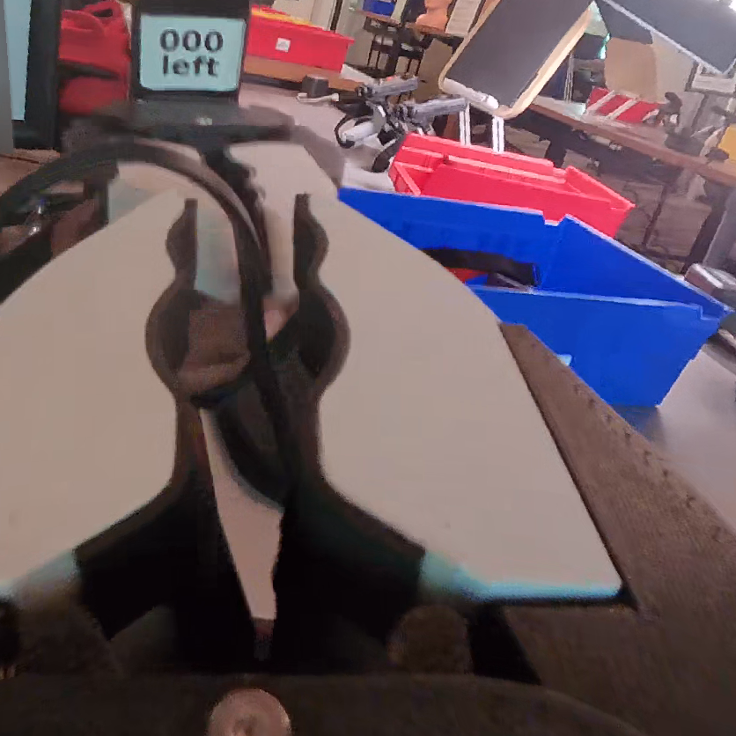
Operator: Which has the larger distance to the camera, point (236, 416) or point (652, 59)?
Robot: point (652, 59)
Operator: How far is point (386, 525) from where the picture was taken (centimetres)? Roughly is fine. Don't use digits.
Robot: seven centimetres
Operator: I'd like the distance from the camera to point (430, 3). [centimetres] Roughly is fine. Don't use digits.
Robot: four hundred twenty-one centimetres
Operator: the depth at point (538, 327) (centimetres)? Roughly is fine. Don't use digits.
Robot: fifty-six centimetres
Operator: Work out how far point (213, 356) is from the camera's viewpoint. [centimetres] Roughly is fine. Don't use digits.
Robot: twenty-five centimetres
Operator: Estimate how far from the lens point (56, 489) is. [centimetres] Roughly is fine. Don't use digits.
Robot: seven centimetres
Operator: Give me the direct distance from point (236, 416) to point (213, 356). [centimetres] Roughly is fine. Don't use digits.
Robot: twenty centimetres
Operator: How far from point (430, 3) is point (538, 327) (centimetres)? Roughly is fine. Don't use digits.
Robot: four hundred twenty-nine centimetres
